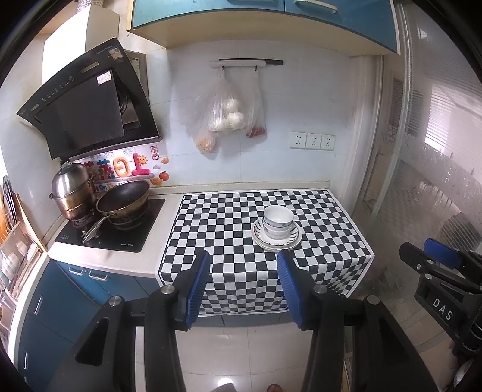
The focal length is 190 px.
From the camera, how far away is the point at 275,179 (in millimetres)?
995

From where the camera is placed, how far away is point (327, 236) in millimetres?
699

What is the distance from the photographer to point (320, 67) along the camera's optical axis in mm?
629

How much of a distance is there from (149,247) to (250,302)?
1.552 ft

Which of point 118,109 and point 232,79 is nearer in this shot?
point 118,109

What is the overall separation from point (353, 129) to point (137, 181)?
1.143 m

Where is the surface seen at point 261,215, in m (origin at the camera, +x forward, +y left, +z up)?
(0.828, -0.091, -0.061)

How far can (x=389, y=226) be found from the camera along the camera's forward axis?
638mm

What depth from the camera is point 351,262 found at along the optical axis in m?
0.591

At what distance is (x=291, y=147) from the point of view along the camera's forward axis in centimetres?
88.4

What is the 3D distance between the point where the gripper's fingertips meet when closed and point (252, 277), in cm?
50.0

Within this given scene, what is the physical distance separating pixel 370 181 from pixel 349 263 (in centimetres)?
43.8

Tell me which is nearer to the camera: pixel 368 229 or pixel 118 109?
pixel 118 109

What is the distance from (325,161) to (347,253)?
53.2 cm

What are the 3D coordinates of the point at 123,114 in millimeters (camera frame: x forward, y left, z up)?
(626, 529, 396)

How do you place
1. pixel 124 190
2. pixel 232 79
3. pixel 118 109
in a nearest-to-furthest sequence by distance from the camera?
pixel 118 109 → pixel 232 79 → pixel 124 190

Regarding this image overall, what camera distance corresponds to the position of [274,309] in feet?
2.384

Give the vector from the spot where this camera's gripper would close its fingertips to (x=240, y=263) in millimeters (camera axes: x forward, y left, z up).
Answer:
(483, 0, -179)

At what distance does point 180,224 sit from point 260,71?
0.777 meters

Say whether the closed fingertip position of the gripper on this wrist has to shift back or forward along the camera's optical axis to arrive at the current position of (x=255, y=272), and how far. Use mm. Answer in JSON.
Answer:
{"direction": "forward", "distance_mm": 452}

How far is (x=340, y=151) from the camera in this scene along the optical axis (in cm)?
88.6

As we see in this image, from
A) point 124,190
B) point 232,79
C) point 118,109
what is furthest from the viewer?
point 124,190

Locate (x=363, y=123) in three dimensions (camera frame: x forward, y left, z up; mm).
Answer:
(651, -565, 363)

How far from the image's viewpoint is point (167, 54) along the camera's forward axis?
0.578 meters

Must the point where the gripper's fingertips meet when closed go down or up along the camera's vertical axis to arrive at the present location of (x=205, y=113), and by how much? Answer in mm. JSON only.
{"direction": "up", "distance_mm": 423}

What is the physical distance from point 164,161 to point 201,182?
24.2 centimetres

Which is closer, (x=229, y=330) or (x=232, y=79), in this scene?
(x=232, y=79)
